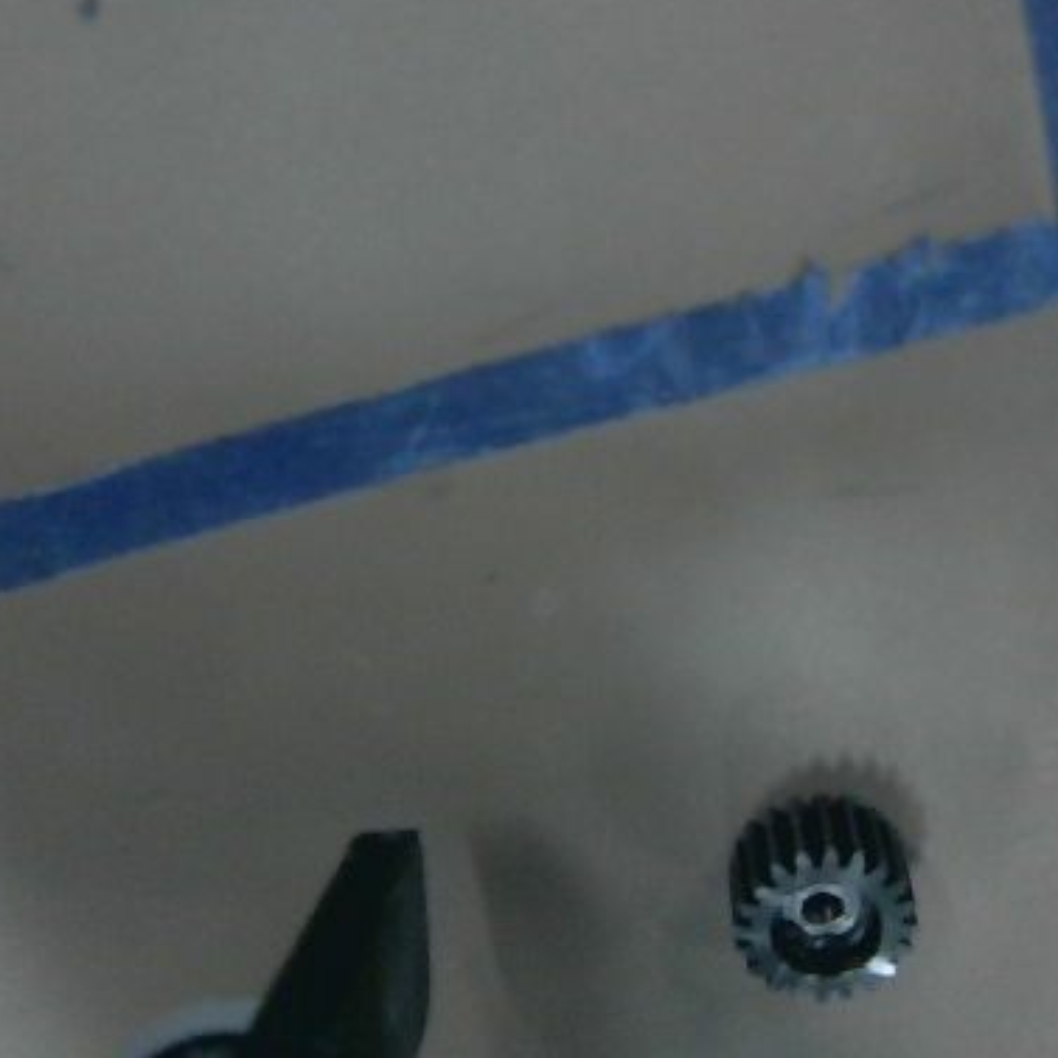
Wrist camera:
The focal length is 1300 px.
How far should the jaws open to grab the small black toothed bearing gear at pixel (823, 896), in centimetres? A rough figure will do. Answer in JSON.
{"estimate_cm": 2}
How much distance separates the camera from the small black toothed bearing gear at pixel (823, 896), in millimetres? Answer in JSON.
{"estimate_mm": 157}
